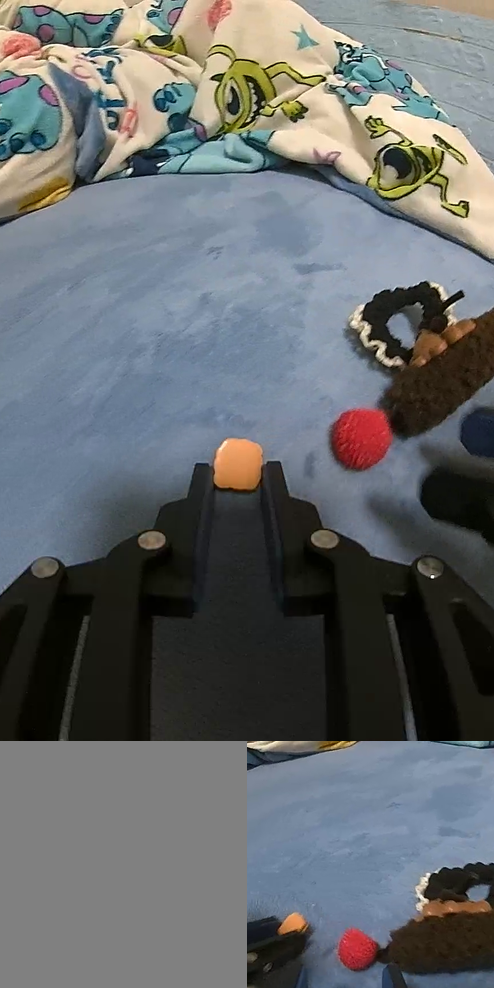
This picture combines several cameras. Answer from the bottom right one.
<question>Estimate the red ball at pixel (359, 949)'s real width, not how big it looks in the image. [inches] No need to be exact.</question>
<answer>1</answer>
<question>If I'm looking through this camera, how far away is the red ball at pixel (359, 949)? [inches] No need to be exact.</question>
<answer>6</answer>
